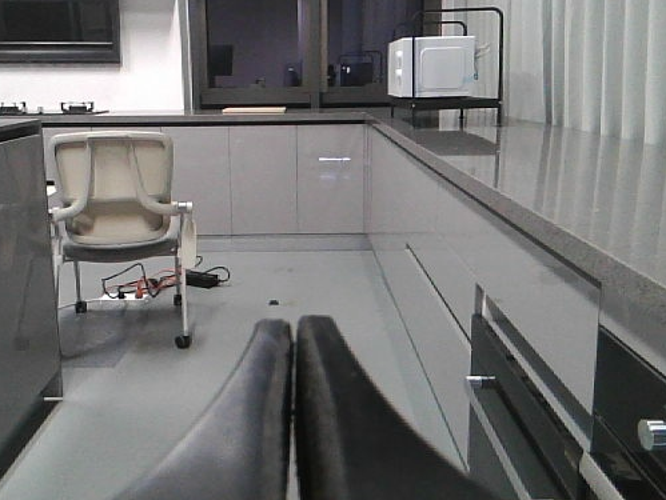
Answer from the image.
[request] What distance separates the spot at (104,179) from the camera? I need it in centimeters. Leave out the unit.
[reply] 245.0
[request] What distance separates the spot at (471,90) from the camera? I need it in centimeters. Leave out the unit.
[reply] 271.7
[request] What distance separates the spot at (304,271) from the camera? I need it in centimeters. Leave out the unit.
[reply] 361.9
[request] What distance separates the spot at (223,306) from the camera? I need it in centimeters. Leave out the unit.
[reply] 310.0
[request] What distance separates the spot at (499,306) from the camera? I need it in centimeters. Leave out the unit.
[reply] 129.1
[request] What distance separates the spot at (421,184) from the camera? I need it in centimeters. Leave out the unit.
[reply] 209.4
